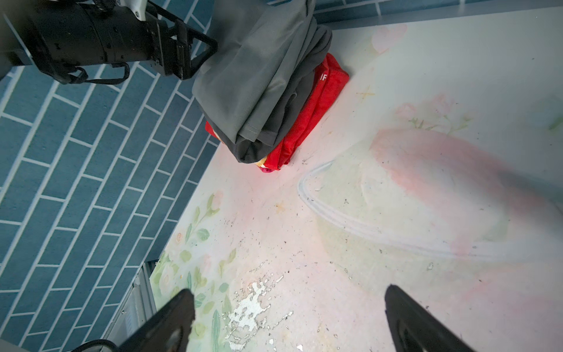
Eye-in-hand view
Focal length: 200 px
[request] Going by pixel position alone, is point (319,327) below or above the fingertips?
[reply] below
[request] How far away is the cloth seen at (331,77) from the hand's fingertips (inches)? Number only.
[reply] 12.4
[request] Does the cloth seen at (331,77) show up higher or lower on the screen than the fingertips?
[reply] higher
